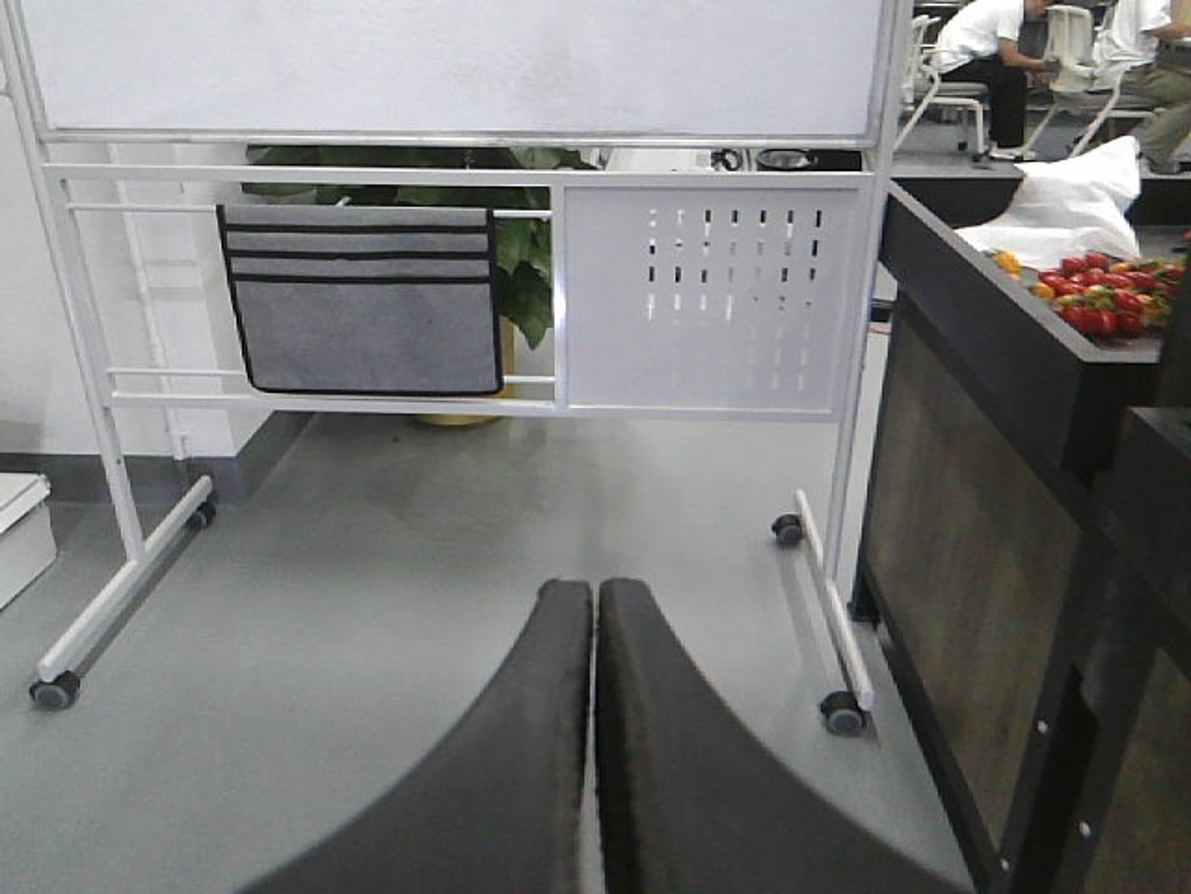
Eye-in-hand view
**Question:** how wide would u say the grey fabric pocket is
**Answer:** around 0.40 m

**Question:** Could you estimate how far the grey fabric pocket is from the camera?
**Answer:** around 1.37 m

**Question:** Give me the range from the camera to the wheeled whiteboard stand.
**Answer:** around 1.24 m

